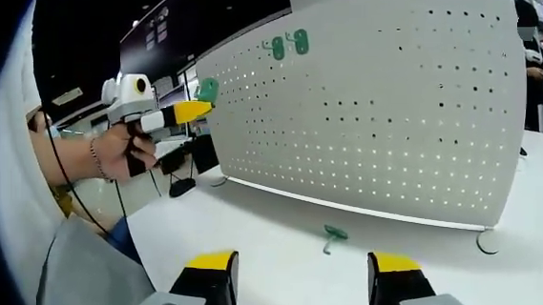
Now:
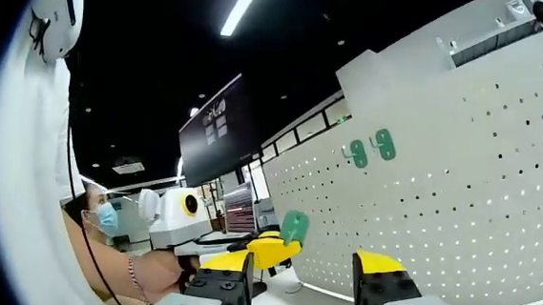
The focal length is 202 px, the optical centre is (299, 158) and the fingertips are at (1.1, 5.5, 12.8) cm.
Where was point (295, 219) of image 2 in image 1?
[209, 85]
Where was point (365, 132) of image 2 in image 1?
[286, 31]
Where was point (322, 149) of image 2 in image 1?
[247, 43]
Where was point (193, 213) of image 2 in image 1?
[142, 92]
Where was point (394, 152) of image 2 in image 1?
[307, 47]
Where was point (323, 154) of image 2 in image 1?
[248, 48]
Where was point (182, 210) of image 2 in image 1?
[134, 90]
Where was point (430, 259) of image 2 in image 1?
[348, 163]
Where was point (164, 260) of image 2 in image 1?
[117, 131]
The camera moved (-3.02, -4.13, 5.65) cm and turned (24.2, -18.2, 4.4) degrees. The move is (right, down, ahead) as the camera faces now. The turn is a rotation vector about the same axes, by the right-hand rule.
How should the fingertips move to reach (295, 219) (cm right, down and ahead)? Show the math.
In image 1: (209, 85)
Lens distortion: too large to triangulate
Depth by eye ≈ 18.6 cm
Right of the camera ≈ -0.4 cm
Down from the camera ≈ 5.8 cm
From the fingertips = (right, down, depth) − fingertips = (-0.4, 5.8, 18.6) − (1.1, 5.5, 12.8) = (-1.5, 0.3, 5.8) cm
Would the fingertips close on that exact spot? no
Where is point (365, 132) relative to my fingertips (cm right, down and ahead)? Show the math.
In image 1: (286, 31)
Lens distortion: too large to triangulate
Depth by eye ≈ 29.7 cm
Right of the camera ≈ 10.1 cm
Down from the camera ≈ -4.0 cm
From the fingertips = (right, down, depth) − fingertips = (10.1, -4.0, 29.7) − (1.1, 5.5, 12.8) = (9.0, -9.5, 16.9) cm
Would the fingertips close on that exact spot? no
